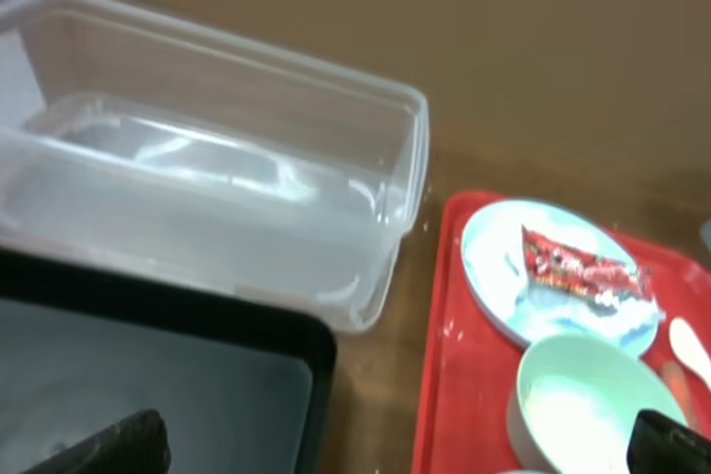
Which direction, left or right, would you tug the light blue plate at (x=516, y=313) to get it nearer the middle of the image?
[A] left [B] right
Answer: [A]
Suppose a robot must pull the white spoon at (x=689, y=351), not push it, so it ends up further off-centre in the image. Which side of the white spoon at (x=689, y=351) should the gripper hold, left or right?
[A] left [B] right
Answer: [B]
